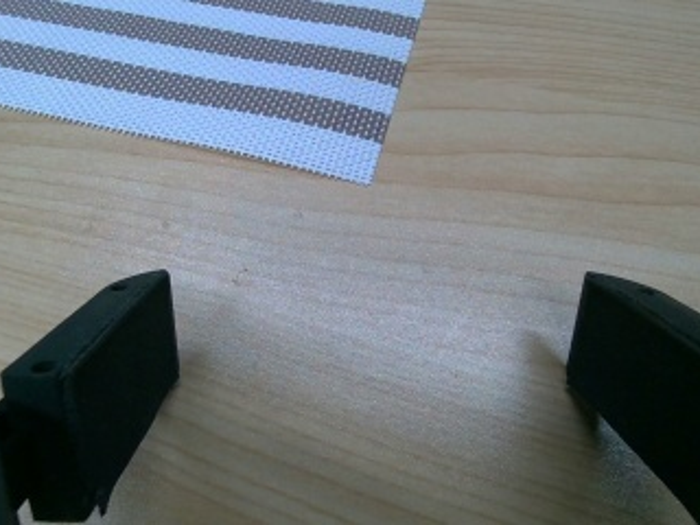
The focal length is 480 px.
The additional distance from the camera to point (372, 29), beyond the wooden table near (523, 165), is 2.4 centimetres.
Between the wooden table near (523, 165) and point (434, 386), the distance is 6.6 centimetres.
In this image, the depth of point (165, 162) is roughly 12.6 centimetres.
